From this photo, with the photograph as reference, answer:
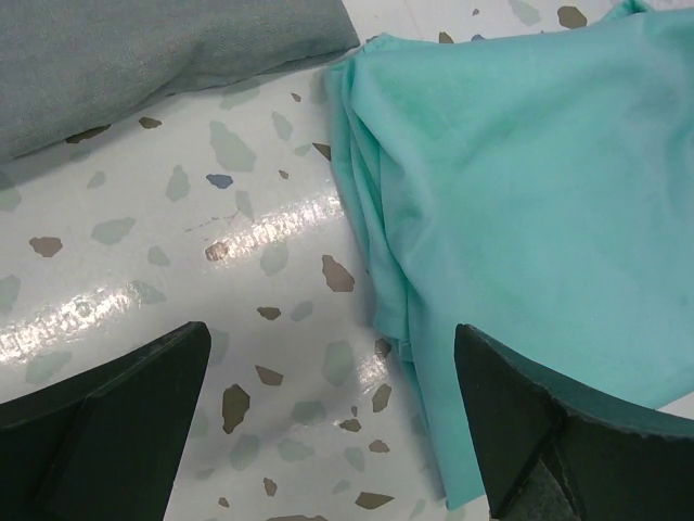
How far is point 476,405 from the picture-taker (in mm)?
123

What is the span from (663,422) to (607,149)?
0.190 m

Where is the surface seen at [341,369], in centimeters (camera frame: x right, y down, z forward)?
(-0.6, 4.9, 19.7)

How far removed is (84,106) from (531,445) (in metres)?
0.179

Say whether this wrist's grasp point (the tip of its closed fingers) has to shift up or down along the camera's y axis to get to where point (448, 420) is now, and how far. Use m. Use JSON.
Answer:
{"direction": "down", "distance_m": 0.045}

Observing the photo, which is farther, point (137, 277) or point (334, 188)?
point (334, 188)

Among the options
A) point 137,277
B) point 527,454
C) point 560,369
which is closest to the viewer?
point 527,454

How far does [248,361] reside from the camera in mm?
186

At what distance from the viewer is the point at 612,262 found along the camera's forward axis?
0.712 feet

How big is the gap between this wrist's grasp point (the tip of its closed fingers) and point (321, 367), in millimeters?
53

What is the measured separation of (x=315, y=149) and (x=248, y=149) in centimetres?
3.1

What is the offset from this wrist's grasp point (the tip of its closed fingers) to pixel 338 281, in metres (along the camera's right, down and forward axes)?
(0.001, -0.016, 0.052)

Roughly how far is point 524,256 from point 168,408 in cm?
16.4

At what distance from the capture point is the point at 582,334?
0.207 m

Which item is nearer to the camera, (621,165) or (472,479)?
(472,479)

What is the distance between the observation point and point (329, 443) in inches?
7.62

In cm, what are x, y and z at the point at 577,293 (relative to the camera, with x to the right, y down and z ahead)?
(11.1, 1.5, 20.8)

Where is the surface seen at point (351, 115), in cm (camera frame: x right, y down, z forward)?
(-0.1, -6.2, 17.8)

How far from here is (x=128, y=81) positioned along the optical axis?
0.158 m

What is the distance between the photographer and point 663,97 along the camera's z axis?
22.7 cm

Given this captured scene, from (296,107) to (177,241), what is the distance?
3.27 inches

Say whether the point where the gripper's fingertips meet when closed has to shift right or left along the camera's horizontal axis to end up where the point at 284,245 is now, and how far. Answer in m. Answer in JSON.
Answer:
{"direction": "left", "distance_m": 0.024}

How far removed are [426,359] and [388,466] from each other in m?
0.059

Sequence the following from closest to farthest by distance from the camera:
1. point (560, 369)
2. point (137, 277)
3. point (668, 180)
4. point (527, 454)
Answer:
point (527, 454) < point (137, 277) < point (560, 369) < point (668, 180)

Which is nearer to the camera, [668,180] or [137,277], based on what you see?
[137,277]

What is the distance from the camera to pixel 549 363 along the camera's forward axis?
0.199 m

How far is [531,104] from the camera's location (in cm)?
20.4
